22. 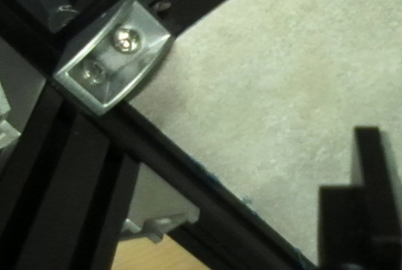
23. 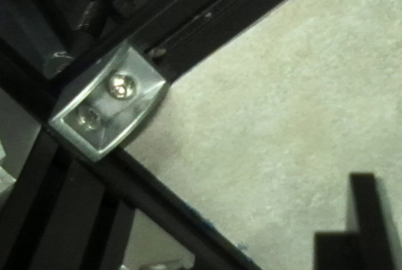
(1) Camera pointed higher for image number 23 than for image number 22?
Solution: Yes
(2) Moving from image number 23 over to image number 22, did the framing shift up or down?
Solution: Down
